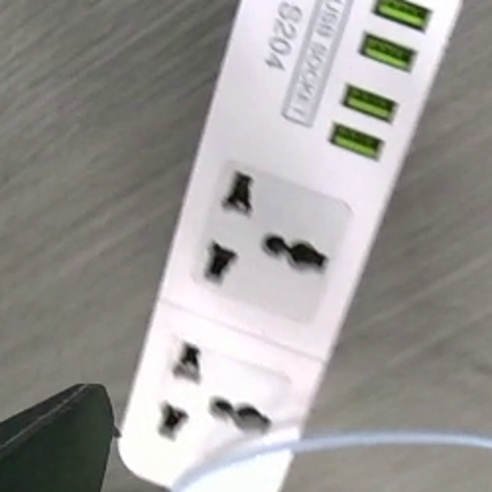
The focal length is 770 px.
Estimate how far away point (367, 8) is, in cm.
17.6
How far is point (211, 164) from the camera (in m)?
0.192
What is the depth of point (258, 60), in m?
0.182
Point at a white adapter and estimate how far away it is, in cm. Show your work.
Location: (349, 6)
Edge pixels: (192, 180), (373, 240)
Apparent size = √((373 − 192)² + (240 − 180)²) = 191 px
Actual size ≈ 4.8 cm
Depth = focal length × actual size / apparent size = 770 × 4.8 / 191 = 19.4 cm
